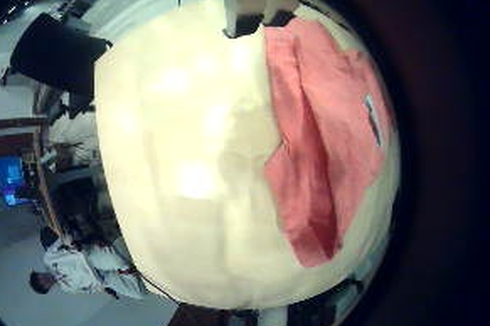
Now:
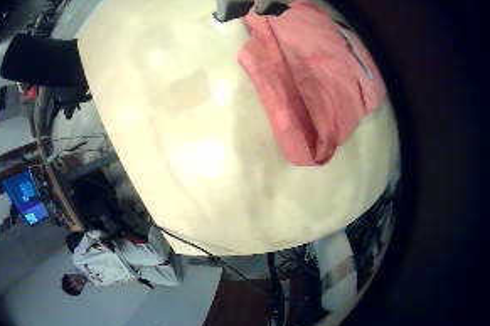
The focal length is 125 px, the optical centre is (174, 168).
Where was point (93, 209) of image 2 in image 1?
[73, 207]
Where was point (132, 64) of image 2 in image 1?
[146, 148]
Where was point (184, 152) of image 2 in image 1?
[174, 243]
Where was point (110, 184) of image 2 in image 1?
[95, 187]
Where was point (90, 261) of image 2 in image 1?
[60, 260]
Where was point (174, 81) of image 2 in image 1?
[182, 193]
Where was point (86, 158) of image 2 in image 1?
[79, 158]
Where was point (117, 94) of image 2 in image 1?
[124, 166]
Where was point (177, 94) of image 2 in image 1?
[181, 206]
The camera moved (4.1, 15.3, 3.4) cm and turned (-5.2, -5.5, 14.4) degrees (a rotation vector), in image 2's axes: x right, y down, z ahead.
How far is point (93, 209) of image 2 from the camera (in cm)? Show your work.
Same point in image 1: (73, 207)
Lens distortion: too large to triangulate
Depth ≈ 159.8 cm
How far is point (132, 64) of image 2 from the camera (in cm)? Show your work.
Same point in image 1: (146, 148)
Lens distortion: too large to triangulate
Depth ≈ 18.8 cm
